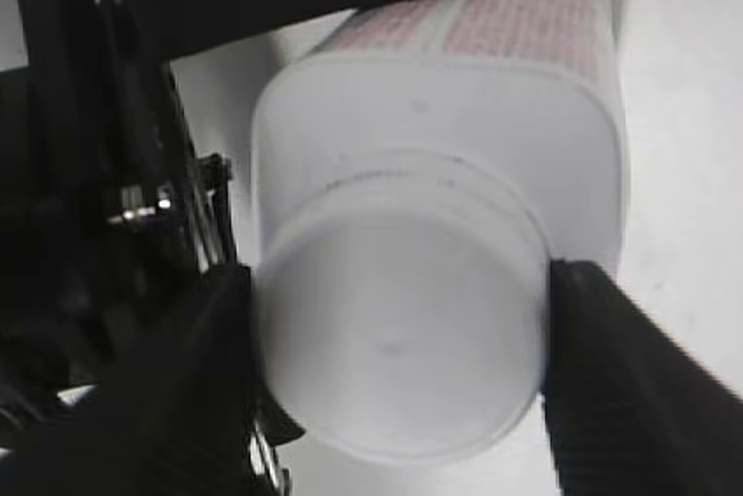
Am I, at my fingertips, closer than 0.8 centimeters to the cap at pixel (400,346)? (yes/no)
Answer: no
